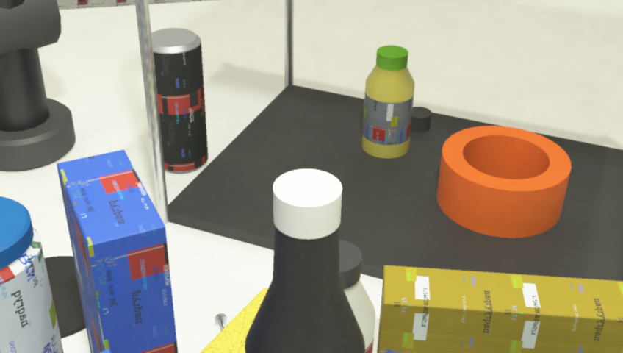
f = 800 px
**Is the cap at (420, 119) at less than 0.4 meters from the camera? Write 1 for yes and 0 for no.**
0

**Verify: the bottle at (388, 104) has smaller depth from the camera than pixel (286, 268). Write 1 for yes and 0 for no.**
0

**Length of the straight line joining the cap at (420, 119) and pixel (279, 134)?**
0.148 meters

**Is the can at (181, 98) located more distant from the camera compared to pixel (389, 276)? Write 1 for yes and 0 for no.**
1

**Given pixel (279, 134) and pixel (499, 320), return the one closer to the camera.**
Pixel (499, 320)

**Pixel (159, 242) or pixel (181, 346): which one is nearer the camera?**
Pixel (159, 242)

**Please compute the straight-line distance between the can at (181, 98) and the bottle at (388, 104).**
0.195 meters

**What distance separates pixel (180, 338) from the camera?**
0.595 meters

